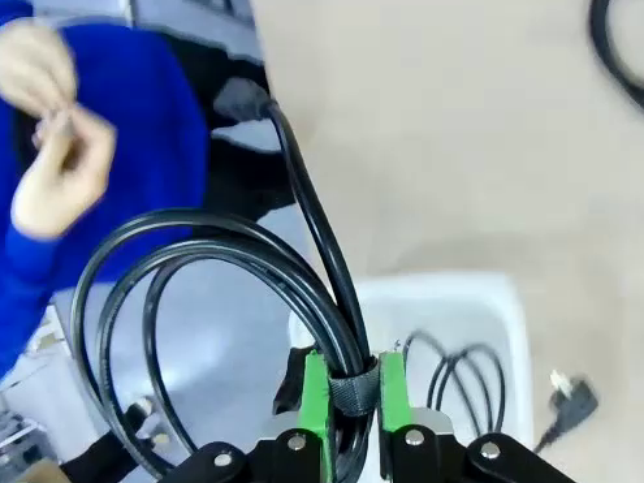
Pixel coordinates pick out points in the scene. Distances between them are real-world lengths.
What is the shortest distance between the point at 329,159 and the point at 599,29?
0.980 feet

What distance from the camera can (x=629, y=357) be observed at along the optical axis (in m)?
0.384

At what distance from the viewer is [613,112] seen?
347 mm

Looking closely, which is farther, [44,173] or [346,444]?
[44,173]

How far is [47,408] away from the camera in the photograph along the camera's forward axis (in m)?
3.294

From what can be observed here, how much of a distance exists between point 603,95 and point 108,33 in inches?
24.28

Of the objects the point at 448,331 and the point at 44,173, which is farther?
the point at 448,331

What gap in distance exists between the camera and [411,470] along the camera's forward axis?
0.298 ft

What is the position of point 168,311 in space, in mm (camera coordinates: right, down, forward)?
(-712, 317, 2089)

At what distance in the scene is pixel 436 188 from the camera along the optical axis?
0.447m

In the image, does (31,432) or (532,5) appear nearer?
(532,5)

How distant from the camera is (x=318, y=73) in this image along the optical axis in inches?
18.81

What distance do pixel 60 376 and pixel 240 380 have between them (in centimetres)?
187.3

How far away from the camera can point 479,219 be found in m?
0.433

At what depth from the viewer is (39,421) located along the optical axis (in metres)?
3.489

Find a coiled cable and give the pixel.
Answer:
(189, 236)

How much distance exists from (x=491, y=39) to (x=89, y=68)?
487mm

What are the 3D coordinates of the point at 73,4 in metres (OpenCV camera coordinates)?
(-1.169, -1.102, 1.793)
